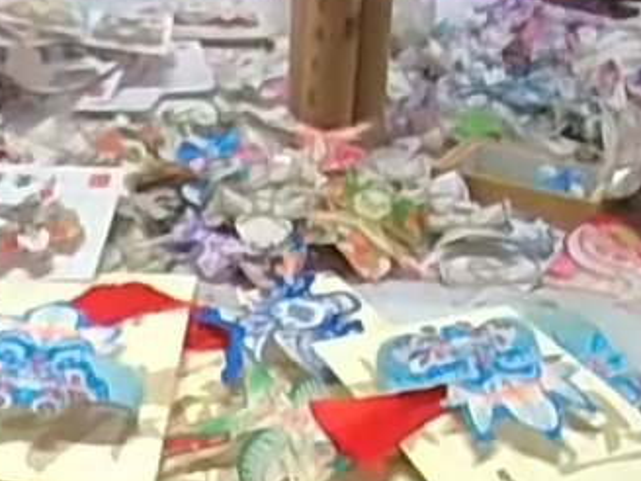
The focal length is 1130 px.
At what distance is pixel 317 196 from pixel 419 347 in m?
0.288

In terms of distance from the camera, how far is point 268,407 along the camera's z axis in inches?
29.70

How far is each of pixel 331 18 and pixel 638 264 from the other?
41.9 centimetres

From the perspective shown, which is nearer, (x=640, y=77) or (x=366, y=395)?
(x=366, y=395)

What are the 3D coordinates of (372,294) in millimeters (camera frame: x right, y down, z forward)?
(42, 44, 924)

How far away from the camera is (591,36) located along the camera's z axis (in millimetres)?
1545

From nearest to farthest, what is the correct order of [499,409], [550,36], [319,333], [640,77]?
1. [499,409]
2. [319,333]
3. [640,77]
4. [550,36]

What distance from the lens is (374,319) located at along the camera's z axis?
2.860 ft

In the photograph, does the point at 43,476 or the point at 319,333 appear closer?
the point at 43,476

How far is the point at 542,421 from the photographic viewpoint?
0.725 metres

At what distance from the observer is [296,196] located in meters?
1.062

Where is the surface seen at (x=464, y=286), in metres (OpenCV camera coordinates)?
(0.124, 0.040, 0.979)

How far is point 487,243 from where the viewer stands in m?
1.040

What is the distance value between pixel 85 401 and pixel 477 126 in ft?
2.425

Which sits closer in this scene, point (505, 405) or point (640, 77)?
point (505, 405)

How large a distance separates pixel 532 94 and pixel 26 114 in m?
0.619

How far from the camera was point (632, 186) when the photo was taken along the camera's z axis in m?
1.087

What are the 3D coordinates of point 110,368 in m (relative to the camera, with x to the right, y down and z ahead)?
(-0.134, 0.081, 0.728)

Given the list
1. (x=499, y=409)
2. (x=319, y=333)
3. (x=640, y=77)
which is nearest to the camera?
(x=499, y=409)

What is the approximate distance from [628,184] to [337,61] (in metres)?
0.343

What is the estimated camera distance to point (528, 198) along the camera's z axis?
1.123 m

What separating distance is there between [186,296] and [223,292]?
30mm

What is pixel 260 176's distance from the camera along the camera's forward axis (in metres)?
1.098
